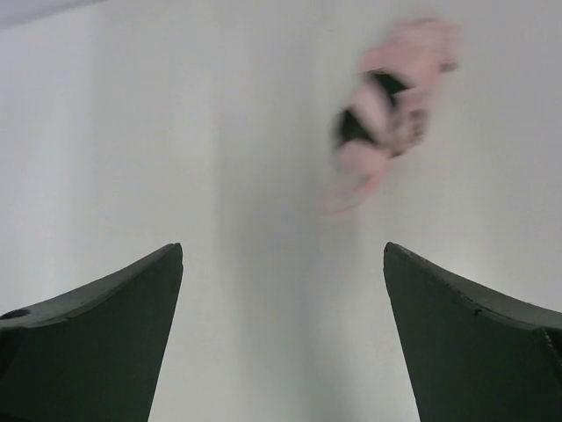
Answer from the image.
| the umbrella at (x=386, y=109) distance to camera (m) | 0.34 |
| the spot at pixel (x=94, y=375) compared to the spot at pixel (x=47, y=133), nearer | spot at pixel (x=94, y=375) |
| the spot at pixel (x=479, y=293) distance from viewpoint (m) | 0.09 |
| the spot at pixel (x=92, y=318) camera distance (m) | 0.08 |
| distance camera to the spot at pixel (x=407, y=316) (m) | 0.12 |
